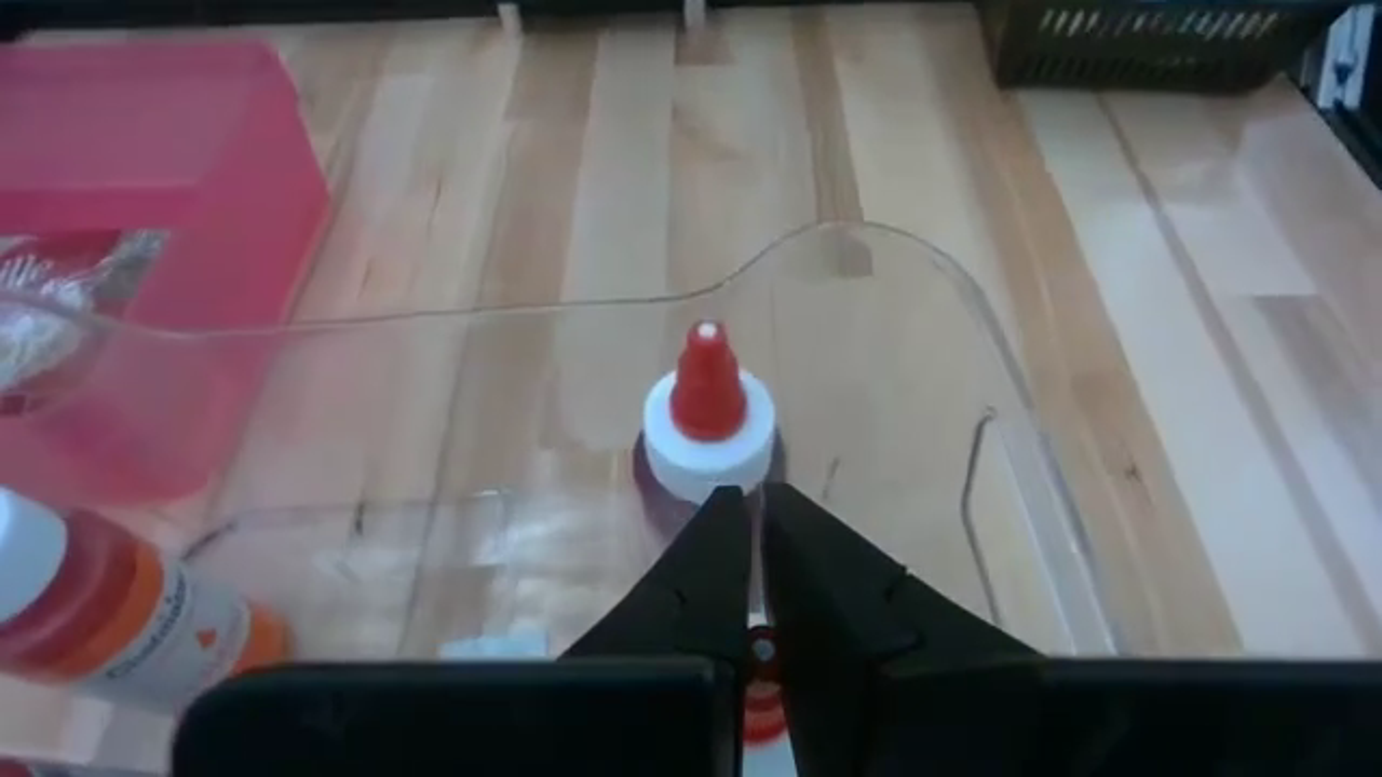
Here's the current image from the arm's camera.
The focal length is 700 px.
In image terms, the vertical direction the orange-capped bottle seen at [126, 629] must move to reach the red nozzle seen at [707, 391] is up.
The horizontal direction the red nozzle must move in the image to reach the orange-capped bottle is left.
